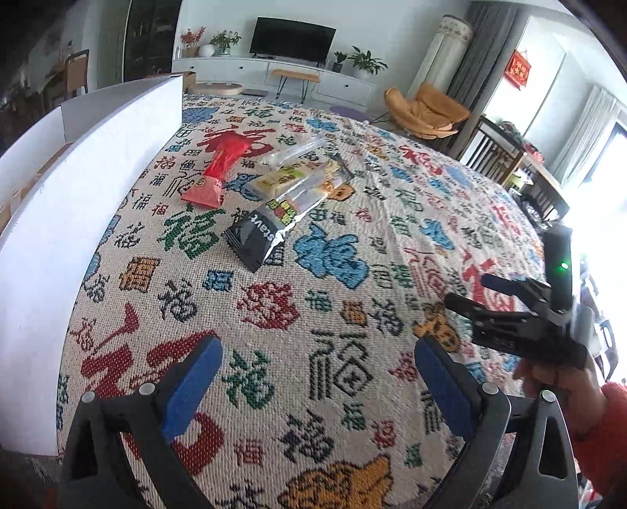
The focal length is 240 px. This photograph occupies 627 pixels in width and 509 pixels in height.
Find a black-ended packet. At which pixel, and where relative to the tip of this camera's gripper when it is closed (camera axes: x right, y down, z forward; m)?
(260, 232), offset (-0.050, -0.067, 0.077)

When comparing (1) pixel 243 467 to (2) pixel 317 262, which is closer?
(1) pixel 243 467

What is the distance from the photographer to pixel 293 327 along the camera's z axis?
18.1 cm

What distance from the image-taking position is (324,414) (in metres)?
0.147

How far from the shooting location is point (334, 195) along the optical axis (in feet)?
0.966

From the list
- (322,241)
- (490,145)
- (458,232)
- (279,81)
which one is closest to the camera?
(322,241)

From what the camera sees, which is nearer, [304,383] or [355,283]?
[304,383]

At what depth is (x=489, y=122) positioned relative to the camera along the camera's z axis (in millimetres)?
1568

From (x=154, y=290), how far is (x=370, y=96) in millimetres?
2876

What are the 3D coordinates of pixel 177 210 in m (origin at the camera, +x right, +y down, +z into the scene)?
(-0.145, -0.061, 0.216)

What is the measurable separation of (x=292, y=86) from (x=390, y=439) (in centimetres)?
283.2

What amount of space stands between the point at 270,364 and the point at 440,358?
0.379 ft

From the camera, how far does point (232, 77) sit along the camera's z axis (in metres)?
1.879

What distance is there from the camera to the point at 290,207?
233mm

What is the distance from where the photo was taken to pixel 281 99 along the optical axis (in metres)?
2.004

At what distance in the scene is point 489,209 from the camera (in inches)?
17.78

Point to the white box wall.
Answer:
[90, 188]

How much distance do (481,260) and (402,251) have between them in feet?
0.532

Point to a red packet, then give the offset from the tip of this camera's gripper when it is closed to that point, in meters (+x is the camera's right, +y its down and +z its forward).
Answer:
(218, 172), offset (-0.106, -0.139, 0.099)

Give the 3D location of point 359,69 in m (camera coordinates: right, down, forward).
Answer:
(0.463, -2.193, 1.956)
